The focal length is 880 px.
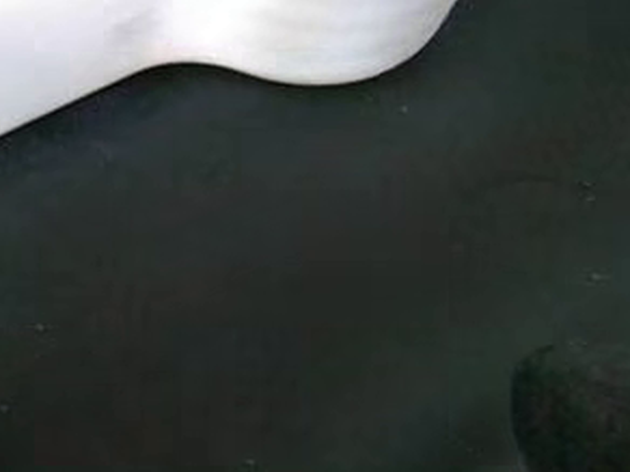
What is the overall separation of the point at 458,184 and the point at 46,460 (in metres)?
0.079

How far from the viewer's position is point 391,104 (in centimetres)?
15.1

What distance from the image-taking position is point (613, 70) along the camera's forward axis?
0.173 meters

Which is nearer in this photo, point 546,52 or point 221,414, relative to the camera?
point 221,414

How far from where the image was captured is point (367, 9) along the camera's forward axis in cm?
13.8

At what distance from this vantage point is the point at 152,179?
13.3 cm

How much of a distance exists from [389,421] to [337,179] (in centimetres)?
4.0

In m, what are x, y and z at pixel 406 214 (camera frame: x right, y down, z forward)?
(0.014, -0.003, 0.143)

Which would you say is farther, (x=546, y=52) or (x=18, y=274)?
(x=546, y=52)

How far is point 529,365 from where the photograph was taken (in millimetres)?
107

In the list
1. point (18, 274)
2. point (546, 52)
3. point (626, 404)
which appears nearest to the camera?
point (626, 404)

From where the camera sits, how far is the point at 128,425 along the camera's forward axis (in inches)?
4.49

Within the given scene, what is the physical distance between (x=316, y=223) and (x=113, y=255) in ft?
0.104

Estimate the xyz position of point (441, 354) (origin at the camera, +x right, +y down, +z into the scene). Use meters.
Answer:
(0.018, 0.017, 0.131)

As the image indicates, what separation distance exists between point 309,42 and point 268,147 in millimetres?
17

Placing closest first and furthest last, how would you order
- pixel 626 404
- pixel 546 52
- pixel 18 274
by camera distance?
pixel 626 404 → pixel 18 274 → pixel 546 52

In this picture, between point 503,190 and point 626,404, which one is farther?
point 503,190

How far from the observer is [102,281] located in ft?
0.406

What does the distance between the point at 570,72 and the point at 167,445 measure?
0.103 meters

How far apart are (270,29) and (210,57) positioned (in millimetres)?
10

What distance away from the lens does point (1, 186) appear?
0.125 m

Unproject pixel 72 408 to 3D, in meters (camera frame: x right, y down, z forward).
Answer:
(-0.032, 0.023, 0.113)

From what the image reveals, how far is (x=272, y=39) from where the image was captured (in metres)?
0.140
